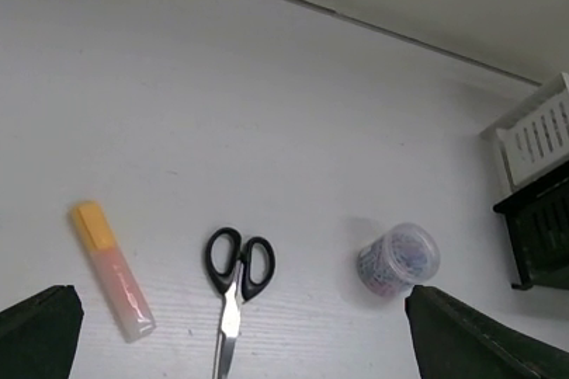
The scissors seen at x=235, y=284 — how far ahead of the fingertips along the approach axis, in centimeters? 18.6
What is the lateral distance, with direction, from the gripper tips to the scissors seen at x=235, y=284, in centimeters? left 1.9
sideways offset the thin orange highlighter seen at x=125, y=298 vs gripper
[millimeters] left 101
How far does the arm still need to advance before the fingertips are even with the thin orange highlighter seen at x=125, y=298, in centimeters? 14.9
